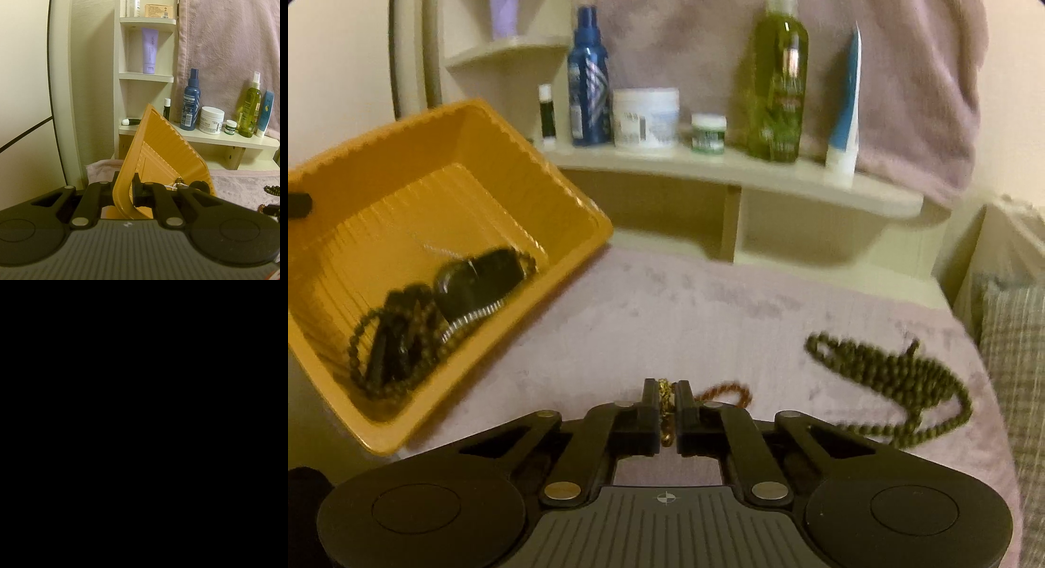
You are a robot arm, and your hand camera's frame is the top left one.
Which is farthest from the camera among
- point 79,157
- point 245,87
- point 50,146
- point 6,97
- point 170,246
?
point 79,157

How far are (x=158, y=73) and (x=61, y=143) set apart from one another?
0.358m

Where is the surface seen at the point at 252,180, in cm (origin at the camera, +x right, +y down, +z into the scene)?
(30.8, 10.9, 34.6)

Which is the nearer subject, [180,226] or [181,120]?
[180,226]

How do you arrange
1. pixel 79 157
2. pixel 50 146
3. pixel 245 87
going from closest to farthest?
pixel 245 87 → pixel 50 146 → pixel 79 157

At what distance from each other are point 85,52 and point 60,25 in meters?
0.115

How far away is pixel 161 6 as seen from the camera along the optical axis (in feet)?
0.816

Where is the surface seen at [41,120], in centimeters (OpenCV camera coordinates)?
(-26.6, -5.3, 37.2)

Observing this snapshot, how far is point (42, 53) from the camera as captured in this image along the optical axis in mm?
314

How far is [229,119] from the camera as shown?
0.398 m

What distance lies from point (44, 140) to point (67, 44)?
0.896ft

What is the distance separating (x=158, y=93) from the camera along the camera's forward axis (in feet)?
1.342

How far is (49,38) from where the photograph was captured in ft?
1.055

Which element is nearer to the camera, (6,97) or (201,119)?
(6,97)

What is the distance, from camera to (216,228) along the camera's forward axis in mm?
53

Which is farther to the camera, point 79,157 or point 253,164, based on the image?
point 79,157

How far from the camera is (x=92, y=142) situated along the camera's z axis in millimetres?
507

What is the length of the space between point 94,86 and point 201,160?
1.132 feet

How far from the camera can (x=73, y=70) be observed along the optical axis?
39.9cm

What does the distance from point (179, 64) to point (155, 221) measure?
0.377m

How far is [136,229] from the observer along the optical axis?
57 mm

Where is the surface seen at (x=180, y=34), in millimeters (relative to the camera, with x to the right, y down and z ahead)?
(103, -254, 318)

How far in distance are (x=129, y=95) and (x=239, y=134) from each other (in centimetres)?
32.7
